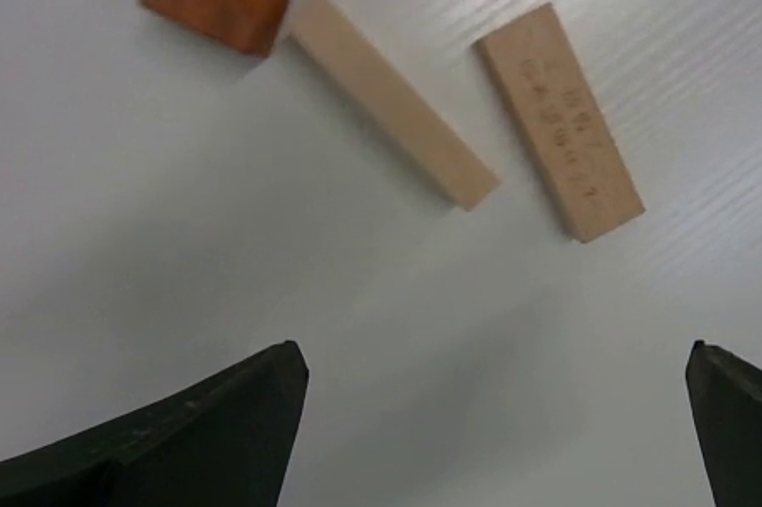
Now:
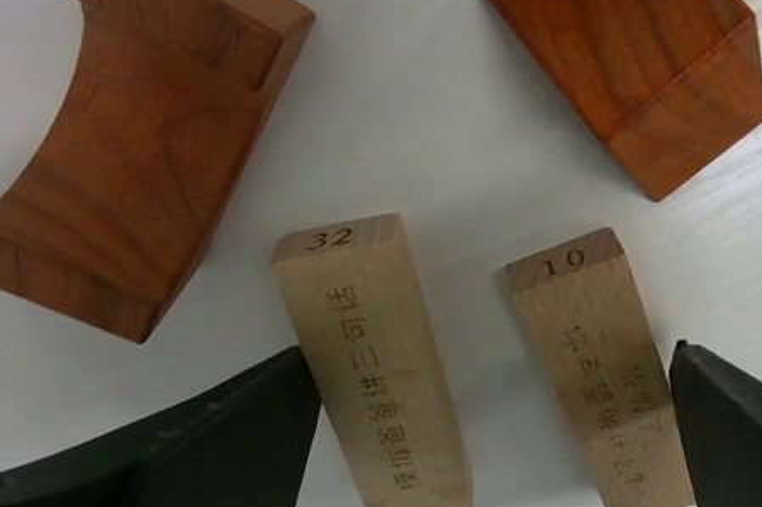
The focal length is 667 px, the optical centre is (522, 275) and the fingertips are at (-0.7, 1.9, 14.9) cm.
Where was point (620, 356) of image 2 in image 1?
[561, 83]
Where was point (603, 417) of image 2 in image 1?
[557, 136]
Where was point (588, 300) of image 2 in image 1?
[534, 38]
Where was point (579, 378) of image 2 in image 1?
[535, 102]
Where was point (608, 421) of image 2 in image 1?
[561, 139]
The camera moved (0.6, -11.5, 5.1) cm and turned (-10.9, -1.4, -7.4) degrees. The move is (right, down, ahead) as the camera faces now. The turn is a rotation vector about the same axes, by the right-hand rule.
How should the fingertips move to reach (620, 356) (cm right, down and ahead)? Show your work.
Match in image 1: (561, 83)
Lens distortion: small
Without the rotation = (561, 83) rotated by (10.9, 1.4, 7.4) degrees = (616, -56)
Parallax in y = -56 - 356 = -412 px
Pixels from centre = -56 - 275 = -331 px
Depth = (focal length * move down - pixels from centre * move ahead) / parallax = (667 * (-11.5) - (-331) * 5.1) / (-412) = (-7670.5 - (-1688.1)) / (-412) = -5982.4 / (-412) = 14.5 cm
Right of the camera = (x - centre x) * depth / focal length = (620 - 522) * 14.5 / 667 = 2.1 cm
Down from the camera = (y - centre y) * depth / focal length = (356 - 275) * 14.5 / 667 = 1.8 cm
Offset = (right, down, depth) - fingertips = (2.1, 1.8, 14.5) - (-0.7, 1.9, 14.9) = (2.8, -0.1, -0.4) cm
If I closed now, would that point be between the fingertips? maybe
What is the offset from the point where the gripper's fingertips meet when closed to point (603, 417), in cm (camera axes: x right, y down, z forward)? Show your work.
Match in image 1: (557, 136)
Lens distortion: small
Without the rotation = (557, 136) rotated by (10.9, 1.4, 7.4) degrees = (603, 4)
Parallax in y = 4 - 417 = -413 px
Pixels from centre = 4 - 275 = -271 px
Depth = (focal length * move down - pixels from centre * move ahead) / parallax = (667 * (-11.5) - (-271) * 5.1) / (-413) = (-7670.5 - (-1382.1)) / (-413) = -6288.4 / (-413) = 15.2 cm
Right of the camera = (x - centre x) * depth / focal length = (603 - 522) * 15.2 / 667 = 1.8 cm
Down from the camera = (y - centre y) * depth / focal length = (417 - 275) * 15.2 / 667 = 3.2 cm
Offset = (right, down, depth) - fingertips = (1.8, 3.2, 15.2) - (-0.7, 1.9, 14.9) = (2.5, 1.3, 0.3) cm
If I closed now, would that point be between the fingertips? maybe
